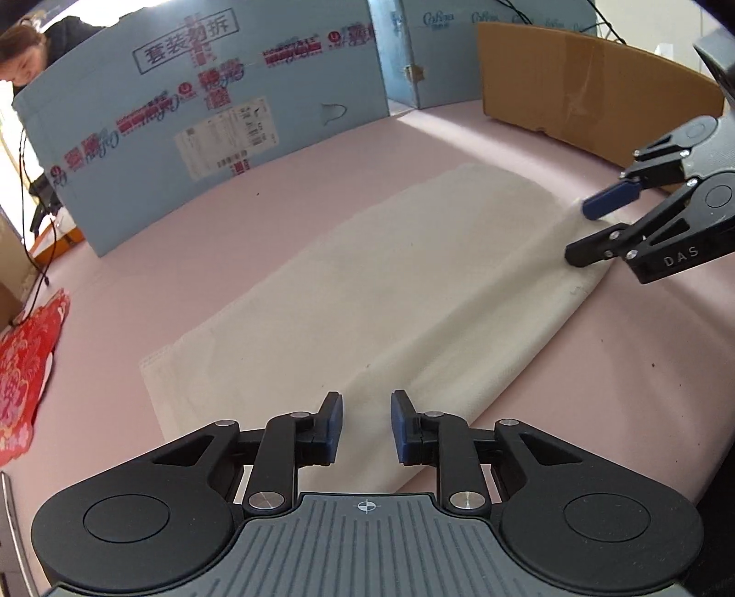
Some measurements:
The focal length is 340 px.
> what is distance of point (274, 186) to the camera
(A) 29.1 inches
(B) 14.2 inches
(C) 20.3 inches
(B) 14.2 inches
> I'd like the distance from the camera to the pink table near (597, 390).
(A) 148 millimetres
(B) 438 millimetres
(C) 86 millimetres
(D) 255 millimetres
(A) 148 millimetres
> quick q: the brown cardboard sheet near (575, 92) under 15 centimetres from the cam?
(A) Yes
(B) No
(B) No
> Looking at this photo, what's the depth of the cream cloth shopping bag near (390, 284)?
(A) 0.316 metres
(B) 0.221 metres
(B) 0.221 metres
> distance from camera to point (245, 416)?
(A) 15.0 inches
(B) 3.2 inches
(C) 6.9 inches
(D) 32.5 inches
(C) 6.9 inches
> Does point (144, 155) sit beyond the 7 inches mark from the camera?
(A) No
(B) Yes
(B) Yes
